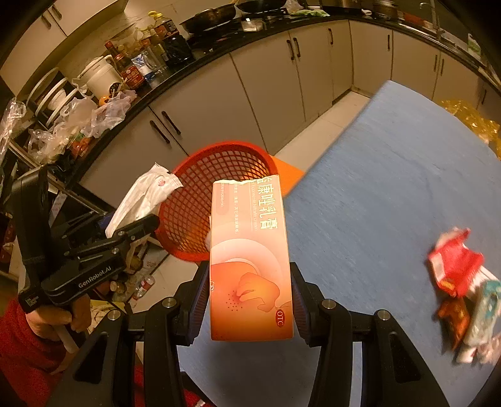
Input: Planning a pinch grasp on the orange box: how wide is it, in centimeters? Answer in JSON.
Output: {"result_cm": 4.3}
Input: Camera distance of the orange box, in centimeters? Answer in JSON.
Output: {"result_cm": 9.9}
